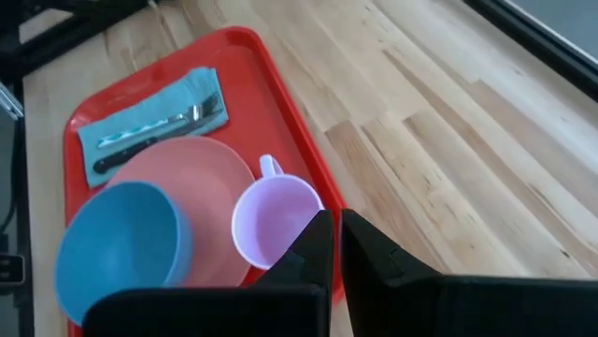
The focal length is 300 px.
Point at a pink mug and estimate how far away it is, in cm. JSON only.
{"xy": [278, 204], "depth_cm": 32.7}
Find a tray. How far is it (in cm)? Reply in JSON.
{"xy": [264, 129], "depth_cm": 42.1}
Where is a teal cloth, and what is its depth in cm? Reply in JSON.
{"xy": [190, 90], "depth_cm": 47.4}
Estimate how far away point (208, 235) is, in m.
0.37
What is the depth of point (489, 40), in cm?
40.0
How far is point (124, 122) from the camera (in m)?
0.48
